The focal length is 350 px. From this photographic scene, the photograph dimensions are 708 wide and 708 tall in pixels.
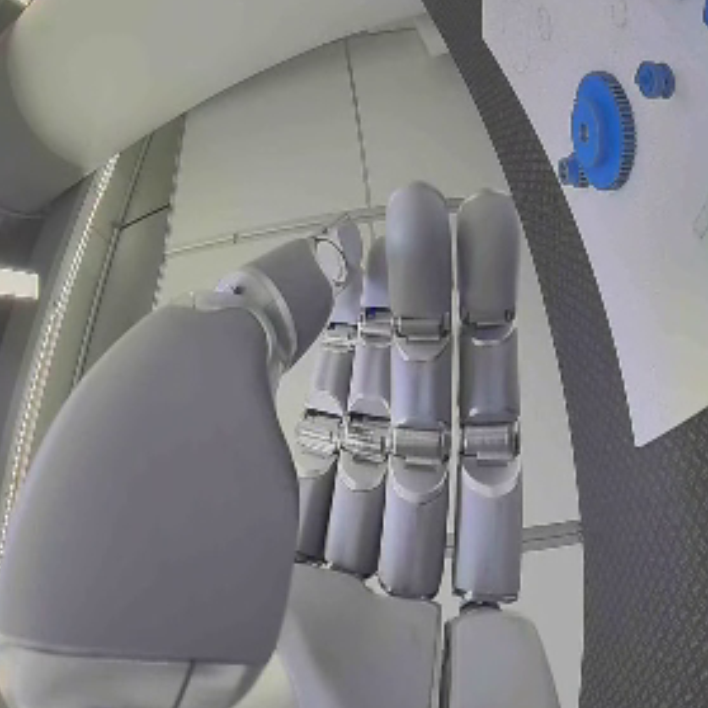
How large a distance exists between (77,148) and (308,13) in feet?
3.82

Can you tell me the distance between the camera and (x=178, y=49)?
986mm

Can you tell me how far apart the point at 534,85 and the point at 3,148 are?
78.86 inches

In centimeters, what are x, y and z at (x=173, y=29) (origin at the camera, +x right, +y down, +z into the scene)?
(-57.7, -95.5, 91.7)

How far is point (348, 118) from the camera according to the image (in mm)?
1289

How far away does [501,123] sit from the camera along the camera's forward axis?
39.0 centimetres

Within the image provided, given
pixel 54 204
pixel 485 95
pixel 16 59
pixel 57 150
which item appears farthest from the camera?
pixel 54 204

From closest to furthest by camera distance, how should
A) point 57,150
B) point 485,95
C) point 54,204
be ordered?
point 485,95 < point 57,150 < point 54,204

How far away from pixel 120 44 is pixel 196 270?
0.79 meters

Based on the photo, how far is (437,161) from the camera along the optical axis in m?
1.18

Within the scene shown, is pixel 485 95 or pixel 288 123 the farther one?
pixel 288 123

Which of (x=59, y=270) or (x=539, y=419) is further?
(x=59, y=270)

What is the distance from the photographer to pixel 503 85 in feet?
1.14

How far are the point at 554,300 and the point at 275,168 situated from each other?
120.7 centimetres

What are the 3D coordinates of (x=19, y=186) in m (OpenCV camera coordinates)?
(-1.691, -0.751, 1.147)

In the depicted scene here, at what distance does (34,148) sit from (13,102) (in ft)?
0.76

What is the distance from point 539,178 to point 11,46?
1.75 metres

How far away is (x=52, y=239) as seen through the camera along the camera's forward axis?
1.32 meters

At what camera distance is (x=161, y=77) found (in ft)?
3.46

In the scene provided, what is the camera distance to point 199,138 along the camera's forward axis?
1.44m

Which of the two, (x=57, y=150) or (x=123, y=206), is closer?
(x=57, y=150)

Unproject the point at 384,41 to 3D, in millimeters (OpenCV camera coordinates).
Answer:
(202, -1124, 1366)

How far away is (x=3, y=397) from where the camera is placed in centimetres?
108.1
